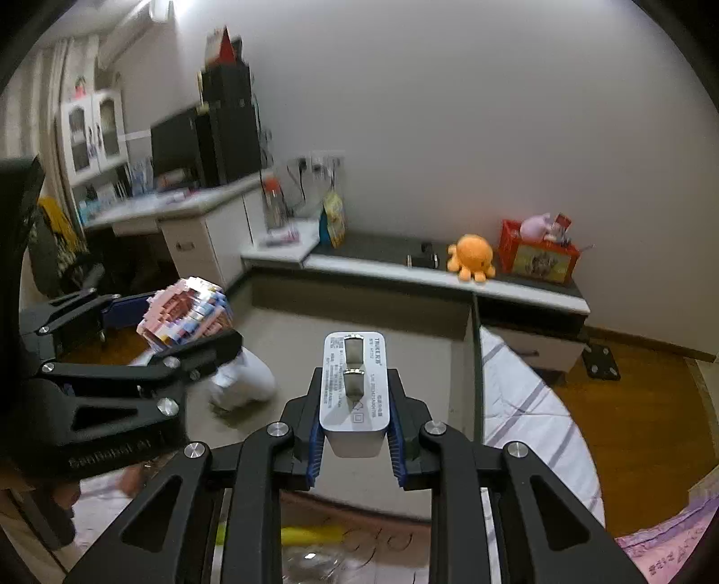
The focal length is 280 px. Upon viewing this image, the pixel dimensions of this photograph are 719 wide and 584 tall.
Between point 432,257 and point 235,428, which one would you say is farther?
point 432,257

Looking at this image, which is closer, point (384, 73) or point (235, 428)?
point (235, 428)

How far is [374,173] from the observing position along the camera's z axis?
1109mm

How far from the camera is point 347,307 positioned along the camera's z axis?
0.322 metres

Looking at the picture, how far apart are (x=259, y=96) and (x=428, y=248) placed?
3.566 feet

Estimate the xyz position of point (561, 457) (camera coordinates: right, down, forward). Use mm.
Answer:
(180, 130, 162)

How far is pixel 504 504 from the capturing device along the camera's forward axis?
52 millimetres

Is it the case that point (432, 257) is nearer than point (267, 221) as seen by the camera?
Yes

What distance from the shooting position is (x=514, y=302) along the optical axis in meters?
0.860

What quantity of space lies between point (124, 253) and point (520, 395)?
2.092 m

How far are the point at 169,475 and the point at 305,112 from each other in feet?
4.369

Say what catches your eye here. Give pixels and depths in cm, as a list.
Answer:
- white power adapter [355,413]: 8.7 cm
- striped tablecloth [530,404]: 21.2 cm
- red crate [539,256]: 88.8 cm

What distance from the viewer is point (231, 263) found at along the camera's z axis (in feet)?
3.494

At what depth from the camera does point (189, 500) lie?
0.148ft

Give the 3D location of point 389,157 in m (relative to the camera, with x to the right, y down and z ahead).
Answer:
(0.154, -0.640, 1.045)

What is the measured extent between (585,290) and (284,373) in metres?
1.518

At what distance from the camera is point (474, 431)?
166 mm

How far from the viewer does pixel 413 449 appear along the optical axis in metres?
0.073
